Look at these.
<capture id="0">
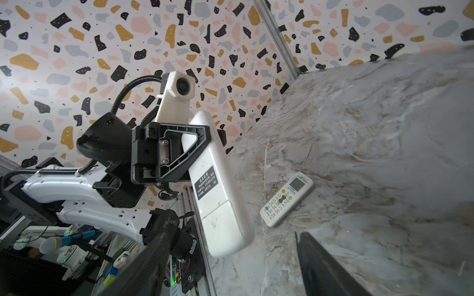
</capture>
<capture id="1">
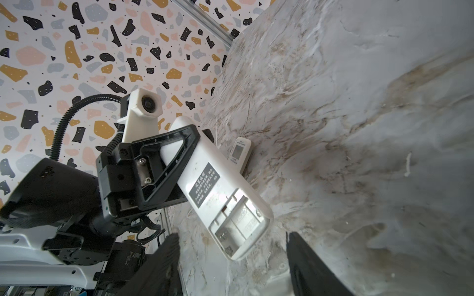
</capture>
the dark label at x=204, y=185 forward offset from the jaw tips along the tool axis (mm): 55
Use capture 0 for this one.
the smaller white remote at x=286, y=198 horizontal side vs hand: right
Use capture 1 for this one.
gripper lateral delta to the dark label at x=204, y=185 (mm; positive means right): -23
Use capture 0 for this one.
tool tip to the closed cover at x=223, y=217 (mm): 47
